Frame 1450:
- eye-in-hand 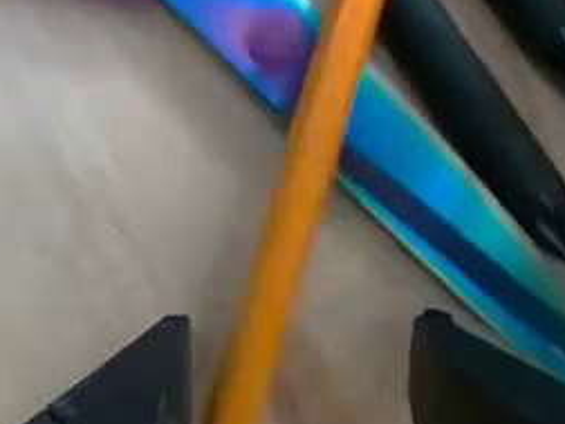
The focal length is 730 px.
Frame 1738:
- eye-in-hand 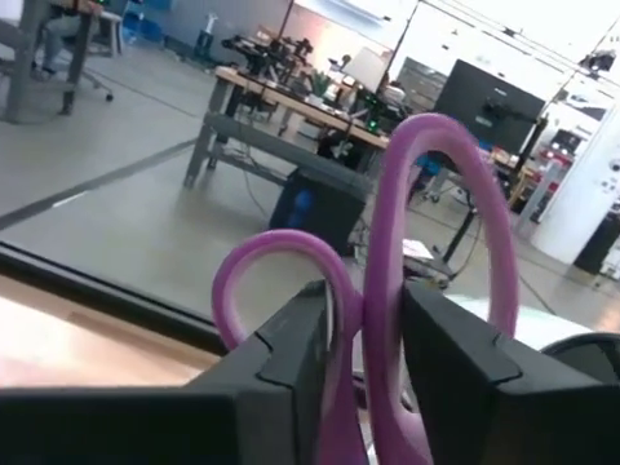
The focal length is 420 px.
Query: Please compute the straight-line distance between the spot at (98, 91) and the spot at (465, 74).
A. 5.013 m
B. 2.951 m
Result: B
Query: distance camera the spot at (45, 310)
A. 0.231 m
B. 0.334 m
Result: B
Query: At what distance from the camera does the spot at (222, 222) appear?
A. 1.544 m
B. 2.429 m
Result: B
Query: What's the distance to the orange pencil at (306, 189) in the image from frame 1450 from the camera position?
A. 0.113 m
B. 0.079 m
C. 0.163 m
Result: A
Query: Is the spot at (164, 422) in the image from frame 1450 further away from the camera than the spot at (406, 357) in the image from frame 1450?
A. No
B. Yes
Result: A
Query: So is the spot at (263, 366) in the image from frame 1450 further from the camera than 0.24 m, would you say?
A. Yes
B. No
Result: B
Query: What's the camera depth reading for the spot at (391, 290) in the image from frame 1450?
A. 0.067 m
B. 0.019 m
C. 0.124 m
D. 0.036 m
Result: C
